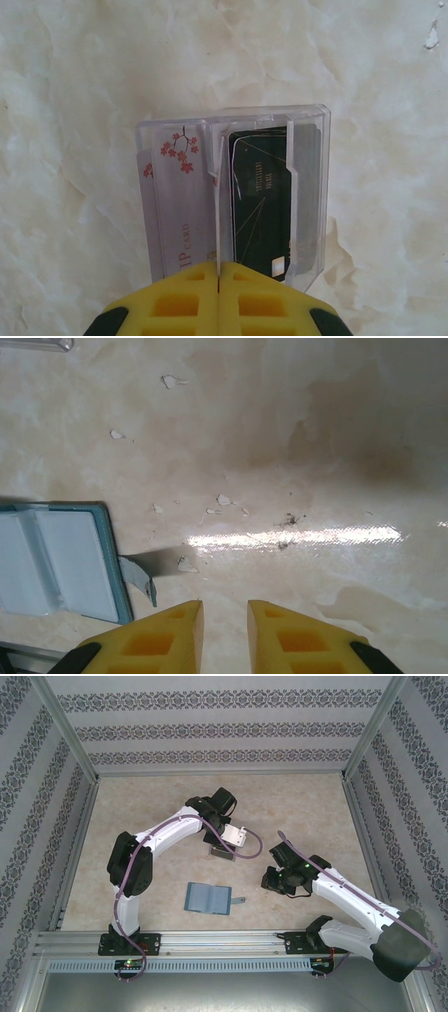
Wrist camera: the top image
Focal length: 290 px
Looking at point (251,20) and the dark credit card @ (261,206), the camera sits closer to the dark credit card @ (261,206).
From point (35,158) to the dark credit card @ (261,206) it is 20.3 cm.
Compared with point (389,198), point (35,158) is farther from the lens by 6.9 cm.
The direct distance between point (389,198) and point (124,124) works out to 17.3 cm.
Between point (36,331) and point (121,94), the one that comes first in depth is point (121,94).
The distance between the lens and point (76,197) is 23.2 cm.
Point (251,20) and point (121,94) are 9.7 cm apart.
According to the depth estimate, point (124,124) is 20.3 cm from the camera.
